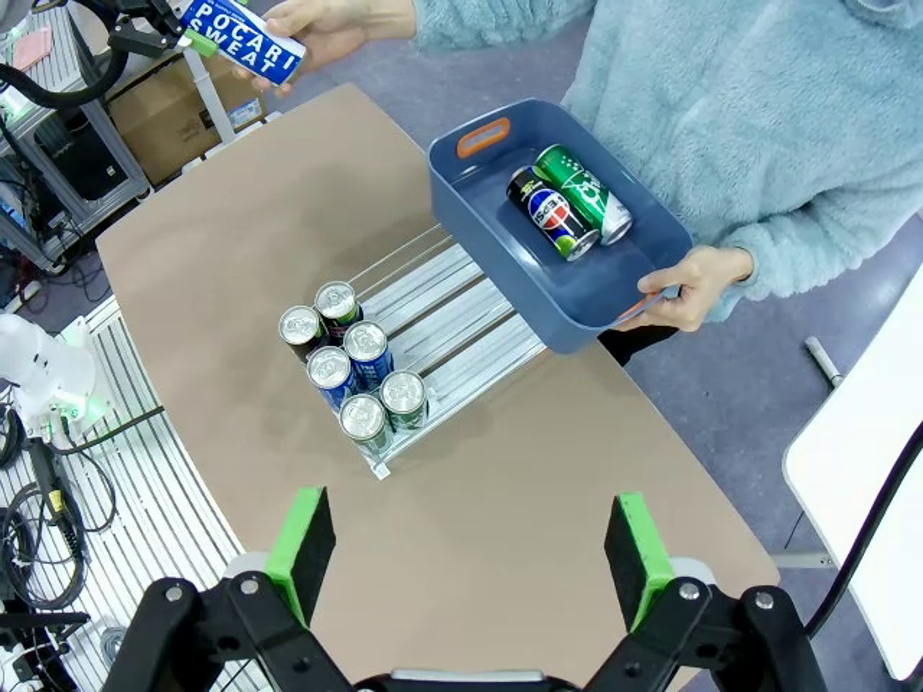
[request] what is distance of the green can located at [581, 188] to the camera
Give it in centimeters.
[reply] I'd say 57.0 centimeters.
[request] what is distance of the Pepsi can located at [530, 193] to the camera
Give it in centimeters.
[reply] I'd say 56.9 centimeters.
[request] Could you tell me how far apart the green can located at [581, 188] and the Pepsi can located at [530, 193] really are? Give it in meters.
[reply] ~0.062 meters
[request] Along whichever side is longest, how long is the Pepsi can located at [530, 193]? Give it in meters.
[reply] It measures roughly 0.118 meters.
